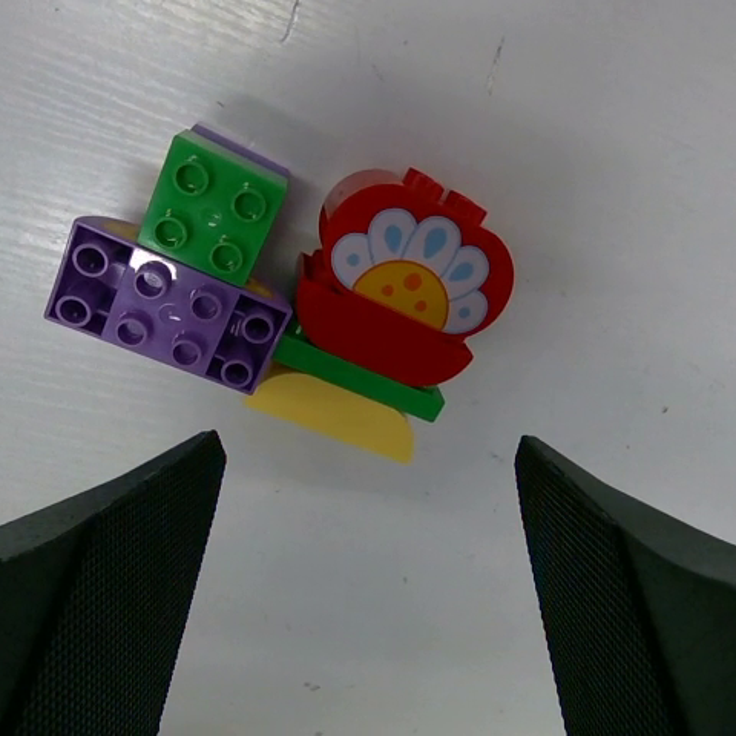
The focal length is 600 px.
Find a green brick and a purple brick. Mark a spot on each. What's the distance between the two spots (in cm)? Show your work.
Green brick: at (216, 200), depth ≈ 16.2 cm
Purple brick: at (141, 302), depth ≈ 17.1 cm
Gap in the image plane ≈ 3.6 cm
Depth gap = 17.1 - 16.2 = 0.9 cm
Total distance = sqrt(gap in the image plane^2 + depth gap^2) = sqrt(3.6^2 + 0.9^2) = 3.7 cm
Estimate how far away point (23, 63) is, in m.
0.174
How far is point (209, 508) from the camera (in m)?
0.140
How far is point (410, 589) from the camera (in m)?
0.290
